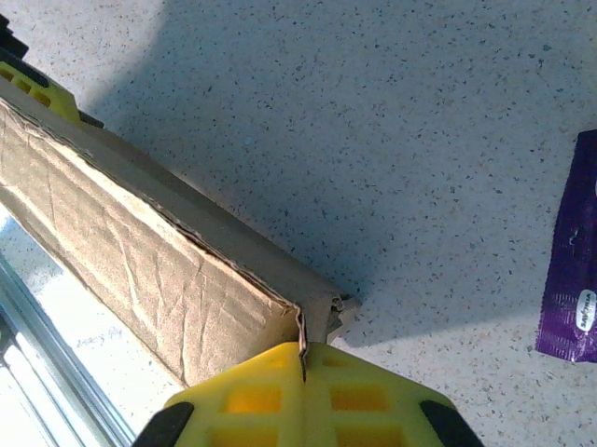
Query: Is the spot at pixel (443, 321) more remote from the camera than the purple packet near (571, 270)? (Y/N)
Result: Y
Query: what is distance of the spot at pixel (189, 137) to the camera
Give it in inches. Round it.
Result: 13 inches, roughly.
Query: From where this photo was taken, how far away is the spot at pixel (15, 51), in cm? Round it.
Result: Depth: 27 centimeters.
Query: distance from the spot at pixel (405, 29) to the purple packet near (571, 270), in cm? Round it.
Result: Approximately 20 centimeters.
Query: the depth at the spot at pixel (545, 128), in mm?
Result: Estimated at 230 millimeters.
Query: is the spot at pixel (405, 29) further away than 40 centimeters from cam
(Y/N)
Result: N
